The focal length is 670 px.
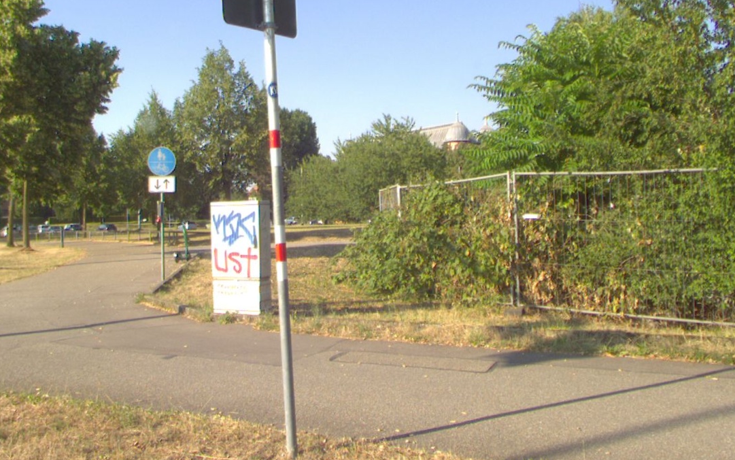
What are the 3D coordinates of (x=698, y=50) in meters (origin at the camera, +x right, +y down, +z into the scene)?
(3.70, -1.94, 7.97)

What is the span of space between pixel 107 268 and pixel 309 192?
60.4 m

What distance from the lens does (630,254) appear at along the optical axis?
892 cm

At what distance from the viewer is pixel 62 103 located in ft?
56.6

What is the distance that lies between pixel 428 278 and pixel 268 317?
11.4ft

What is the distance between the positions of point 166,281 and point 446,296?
5698 millimetres

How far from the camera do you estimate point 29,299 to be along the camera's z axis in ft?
38.8

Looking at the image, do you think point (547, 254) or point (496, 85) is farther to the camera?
point (496, 85)

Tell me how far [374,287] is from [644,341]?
559cm

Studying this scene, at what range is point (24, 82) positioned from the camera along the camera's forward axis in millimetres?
16301

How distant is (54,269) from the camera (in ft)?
60.4

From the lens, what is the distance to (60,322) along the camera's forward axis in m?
9.13

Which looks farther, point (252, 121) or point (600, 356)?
point (252, 121)

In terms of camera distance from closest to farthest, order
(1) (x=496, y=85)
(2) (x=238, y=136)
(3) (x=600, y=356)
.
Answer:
(3) (x=600, y=356) → (1) (x=496, y=85) → (2) (x=238, y=136)

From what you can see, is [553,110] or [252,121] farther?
[252,121]

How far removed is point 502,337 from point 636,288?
8.71ft

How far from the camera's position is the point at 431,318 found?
861cm

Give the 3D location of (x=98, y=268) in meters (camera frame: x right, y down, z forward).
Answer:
(-7.52, 1.03, 18.00)

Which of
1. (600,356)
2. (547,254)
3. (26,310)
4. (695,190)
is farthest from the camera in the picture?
(26,310)

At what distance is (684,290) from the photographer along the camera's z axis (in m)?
8.64

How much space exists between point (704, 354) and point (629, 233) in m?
2.59

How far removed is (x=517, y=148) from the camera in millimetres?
10867

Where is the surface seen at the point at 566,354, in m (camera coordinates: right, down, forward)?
(1.90, 1.15, 6.72)
